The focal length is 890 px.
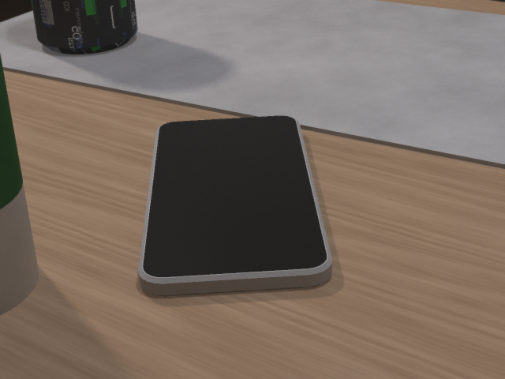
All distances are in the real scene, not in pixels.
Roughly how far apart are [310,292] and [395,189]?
0.09m

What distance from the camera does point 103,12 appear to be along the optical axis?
22.28 inches

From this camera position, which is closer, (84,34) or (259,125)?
(259,125)

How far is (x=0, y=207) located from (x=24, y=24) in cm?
36.7

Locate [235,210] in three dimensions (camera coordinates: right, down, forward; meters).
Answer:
(-0.007, 0.009, 0.369)

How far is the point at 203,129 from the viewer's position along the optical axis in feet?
1.46

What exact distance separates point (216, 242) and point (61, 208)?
0.283 ft

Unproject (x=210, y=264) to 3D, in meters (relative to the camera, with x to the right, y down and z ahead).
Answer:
(-0.016, 0.028, 0.333)

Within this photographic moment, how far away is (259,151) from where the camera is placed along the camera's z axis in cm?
42.0

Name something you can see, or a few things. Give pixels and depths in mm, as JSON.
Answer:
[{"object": "phone", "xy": [232, 209], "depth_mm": 370}]

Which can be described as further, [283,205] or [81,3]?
[81,3]

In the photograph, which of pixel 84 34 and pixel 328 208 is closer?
pixel 328 208

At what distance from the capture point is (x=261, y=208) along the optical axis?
36.9 centimetres

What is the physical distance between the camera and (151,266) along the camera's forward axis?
33.3 cm

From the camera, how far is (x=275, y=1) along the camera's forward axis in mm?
674

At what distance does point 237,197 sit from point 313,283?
0.07 meters

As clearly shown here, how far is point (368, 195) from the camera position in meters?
0.39

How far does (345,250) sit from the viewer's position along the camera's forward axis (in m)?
0.35
